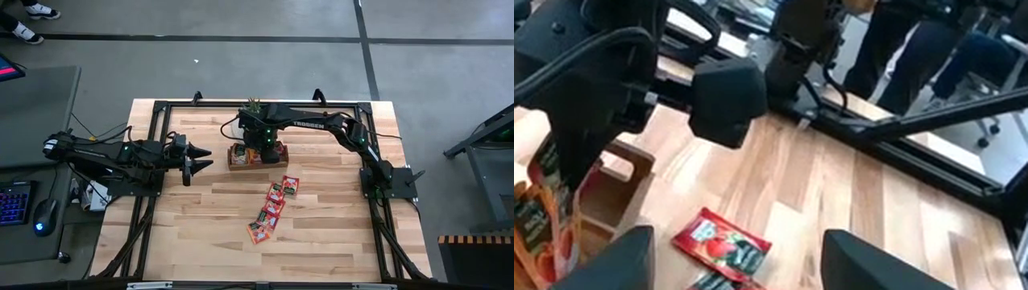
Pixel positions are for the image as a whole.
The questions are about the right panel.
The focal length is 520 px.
Compute the lateral displacement of the orange sachet @ (x=541, y=230) from the center of the fingertips. (in inches) Round it.
It's 4 in to the left.
Distance of the orange sachet @ (x=541, y=230) from the lens (inches)? Round it.
13 in.
